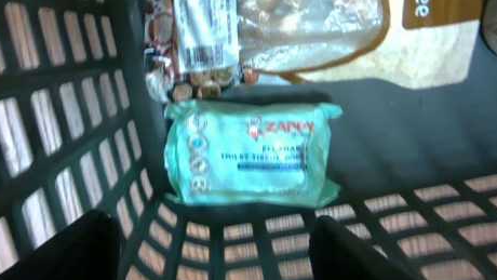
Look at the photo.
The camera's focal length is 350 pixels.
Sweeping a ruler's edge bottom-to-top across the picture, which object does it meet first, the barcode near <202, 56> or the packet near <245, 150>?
the packet
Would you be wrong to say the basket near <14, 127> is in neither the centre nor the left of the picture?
yes
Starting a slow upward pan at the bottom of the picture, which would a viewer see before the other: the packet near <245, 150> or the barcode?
the packet
